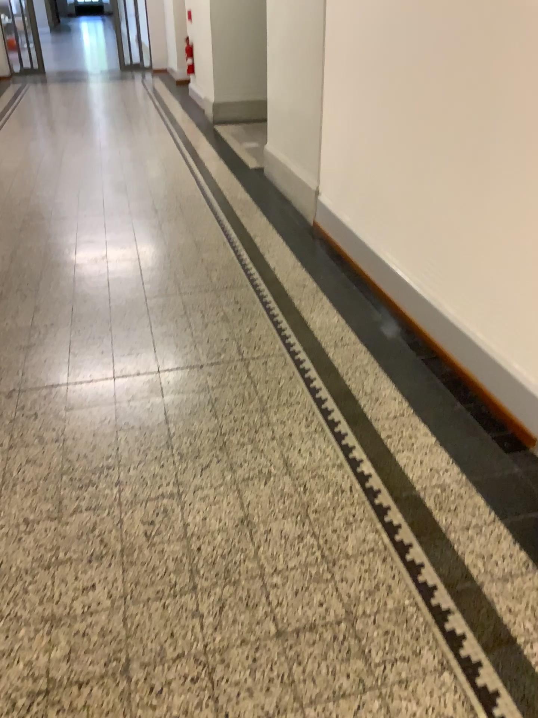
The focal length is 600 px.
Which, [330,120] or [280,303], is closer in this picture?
[280,303]

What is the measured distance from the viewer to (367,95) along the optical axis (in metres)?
3.34

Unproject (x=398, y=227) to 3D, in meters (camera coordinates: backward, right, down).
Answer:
(-3.20, 0.70, -0.66)

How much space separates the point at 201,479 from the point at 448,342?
1314mm

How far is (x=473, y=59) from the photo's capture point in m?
2.34

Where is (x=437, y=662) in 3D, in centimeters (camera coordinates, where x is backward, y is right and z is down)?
(-155, 44, 81)

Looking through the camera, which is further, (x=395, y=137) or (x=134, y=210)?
(x=134, y=210)

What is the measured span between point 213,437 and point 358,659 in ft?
3.35

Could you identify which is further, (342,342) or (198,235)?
(198,235)

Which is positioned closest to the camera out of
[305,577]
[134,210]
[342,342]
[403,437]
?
[305,577]

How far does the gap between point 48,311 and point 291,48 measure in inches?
102

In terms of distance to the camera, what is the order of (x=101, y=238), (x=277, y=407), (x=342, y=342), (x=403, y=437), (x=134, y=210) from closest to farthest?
1. (x=403, y=437)
2. (x=277, y=407)
3. (x=342, y=342)
4. (x=101, y=238)
5. (x=134, y=210)

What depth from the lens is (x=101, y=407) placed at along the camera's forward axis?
2.54 meters

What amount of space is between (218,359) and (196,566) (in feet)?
3.98

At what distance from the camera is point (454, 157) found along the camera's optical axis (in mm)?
2570

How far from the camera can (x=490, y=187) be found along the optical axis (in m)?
2.35

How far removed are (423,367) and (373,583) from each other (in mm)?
1269

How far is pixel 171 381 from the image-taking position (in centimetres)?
270

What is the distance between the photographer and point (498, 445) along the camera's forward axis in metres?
2.30

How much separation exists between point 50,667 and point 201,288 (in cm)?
232

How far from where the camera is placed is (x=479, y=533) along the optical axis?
75.8 inches

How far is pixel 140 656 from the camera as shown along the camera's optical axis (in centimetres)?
158

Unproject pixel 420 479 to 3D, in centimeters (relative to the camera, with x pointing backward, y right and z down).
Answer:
(-214, 55, 46)
